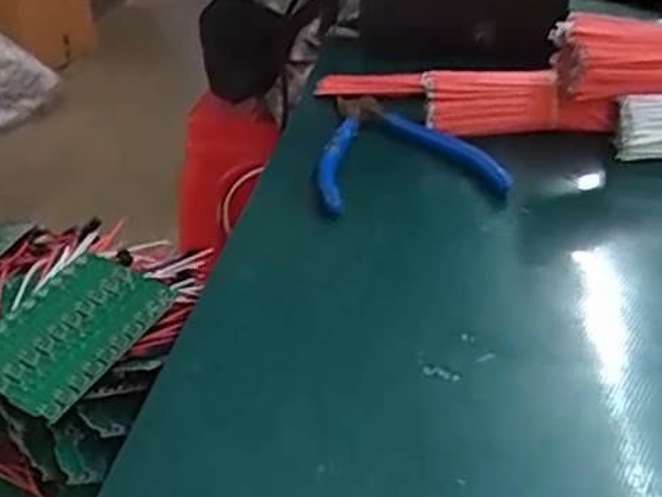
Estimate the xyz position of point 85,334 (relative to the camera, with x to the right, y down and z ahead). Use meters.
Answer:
(-0.177, 0.062, 0.596)

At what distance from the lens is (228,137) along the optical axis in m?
1.282

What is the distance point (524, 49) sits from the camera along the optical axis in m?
0.522

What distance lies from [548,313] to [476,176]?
123 millimetres

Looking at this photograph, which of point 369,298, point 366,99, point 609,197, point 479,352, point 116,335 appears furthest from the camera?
point 116,335

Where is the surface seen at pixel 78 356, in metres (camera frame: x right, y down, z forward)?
(-0.178, 0.076, 0.583)

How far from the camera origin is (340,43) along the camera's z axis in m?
0.643

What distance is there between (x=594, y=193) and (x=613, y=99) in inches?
2.21

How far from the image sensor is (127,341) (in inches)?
23.25

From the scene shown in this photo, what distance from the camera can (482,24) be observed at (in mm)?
569

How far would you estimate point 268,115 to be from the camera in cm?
133.4

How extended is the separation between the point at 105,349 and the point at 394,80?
27.6 centimetres

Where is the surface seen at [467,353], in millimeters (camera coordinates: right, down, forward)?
(51, 39, 305)

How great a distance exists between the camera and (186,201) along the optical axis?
4.430 ft

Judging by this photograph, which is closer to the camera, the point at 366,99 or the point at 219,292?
the point at 219,292

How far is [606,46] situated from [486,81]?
0.239ft

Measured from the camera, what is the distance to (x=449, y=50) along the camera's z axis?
65.4 centimetres

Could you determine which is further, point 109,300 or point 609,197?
point 109,300

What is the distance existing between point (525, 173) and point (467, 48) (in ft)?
0.725

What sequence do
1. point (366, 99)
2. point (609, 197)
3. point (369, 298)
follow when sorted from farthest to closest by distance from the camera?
1. point (366, 99)
2. point (609, 197)
3. point (369, 298)

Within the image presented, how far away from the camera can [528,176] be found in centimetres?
42.7

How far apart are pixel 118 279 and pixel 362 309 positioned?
344mm

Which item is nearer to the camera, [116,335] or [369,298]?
[369,298]
